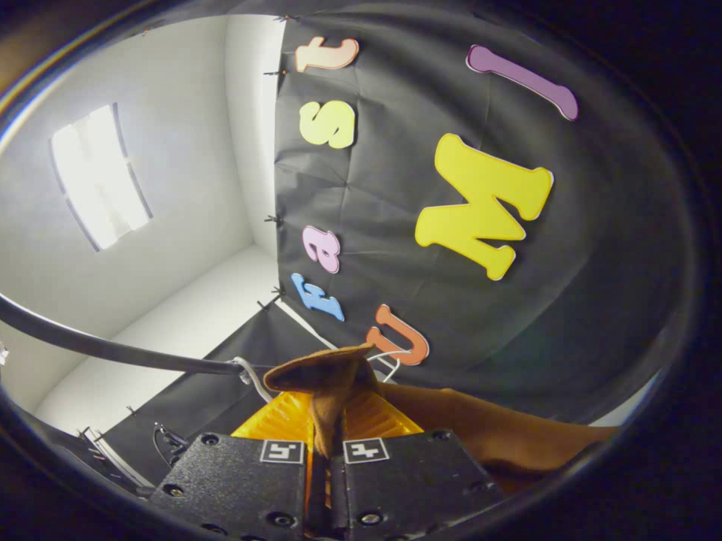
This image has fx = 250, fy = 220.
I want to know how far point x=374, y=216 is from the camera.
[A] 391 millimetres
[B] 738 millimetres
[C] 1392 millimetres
B
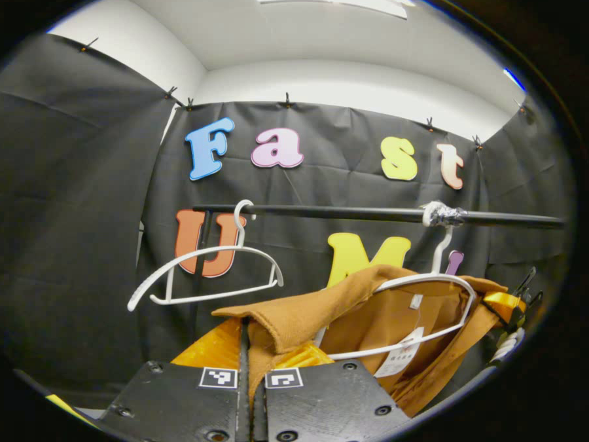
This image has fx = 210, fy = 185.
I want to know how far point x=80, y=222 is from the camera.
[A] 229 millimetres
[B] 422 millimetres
B
